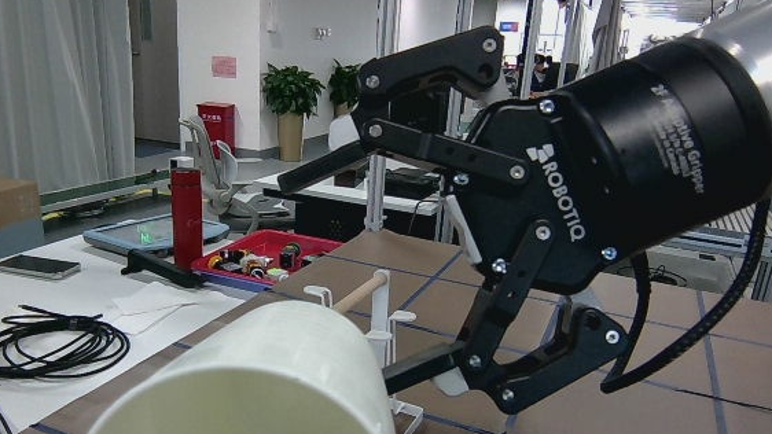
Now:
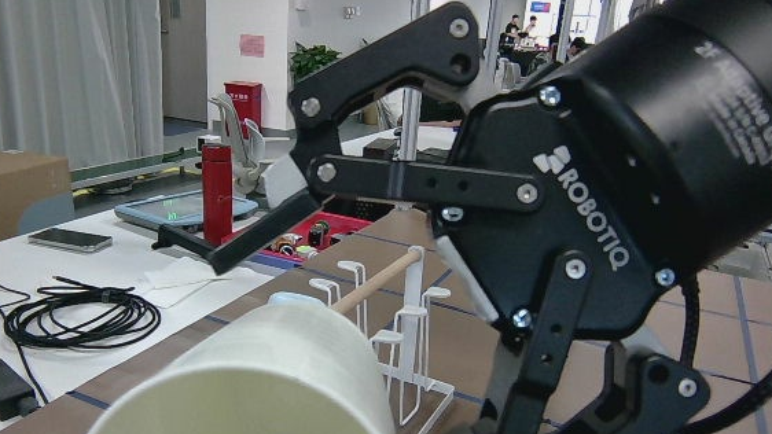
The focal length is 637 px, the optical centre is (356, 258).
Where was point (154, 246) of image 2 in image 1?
[123, 271]
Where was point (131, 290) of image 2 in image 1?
[99, 317]
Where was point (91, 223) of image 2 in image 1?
[59, 249]
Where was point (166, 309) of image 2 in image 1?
[135, 336]
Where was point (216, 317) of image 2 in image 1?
[185, 344]
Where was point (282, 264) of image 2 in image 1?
[253, 287]
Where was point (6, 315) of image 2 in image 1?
out of view
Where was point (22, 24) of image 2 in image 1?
out of view
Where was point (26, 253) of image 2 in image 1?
out of view
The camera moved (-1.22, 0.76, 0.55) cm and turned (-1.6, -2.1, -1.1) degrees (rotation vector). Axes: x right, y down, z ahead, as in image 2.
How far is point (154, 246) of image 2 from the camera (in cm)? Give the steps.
In image 1: (123, 271)
Lens distortion: small
Without the rotation = (123, 271) rotated by (1.6, 2.1, 1.1) degrees = (149, 249)
Shift in x = 149 - 154 = -5 px, too small to triangulate
Depth ≈ 137.4 cm
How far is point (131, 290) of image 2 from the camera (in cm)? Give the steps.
In image 1: (99, 317)
Lens distortion: small
Without the rotation = (99, 317) rotated by (1.6, 2.1, 1.1) degrees = (125, 294)
Shift in x = 125 - 131 = -6 px, too small to triangulate
Depth ≈ 116.6 cm
